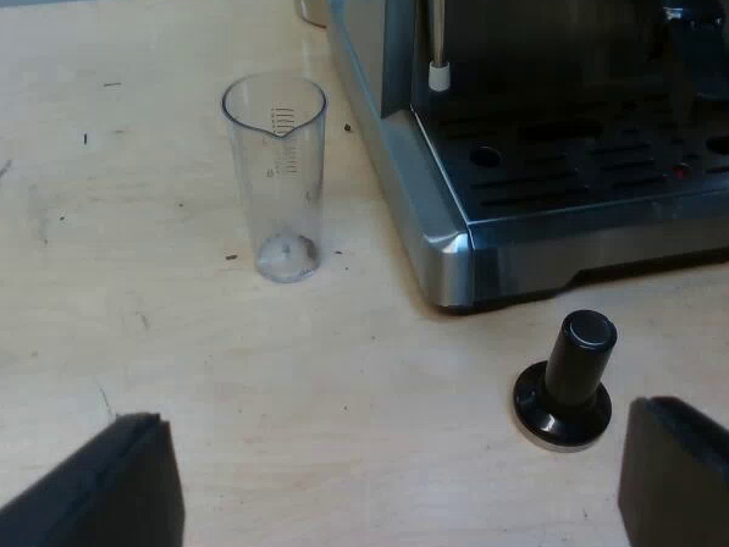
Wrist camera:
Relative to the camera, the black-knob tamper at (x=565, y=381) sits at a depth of 35.0 centimeters.
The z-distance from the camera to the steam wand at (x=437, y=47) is 42.5 centimeters.
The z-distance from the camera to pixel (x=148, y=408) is 38.1 centimeters.
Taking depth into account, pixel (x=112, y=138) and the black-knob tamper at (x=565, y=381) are 36.2 centimeters apart.
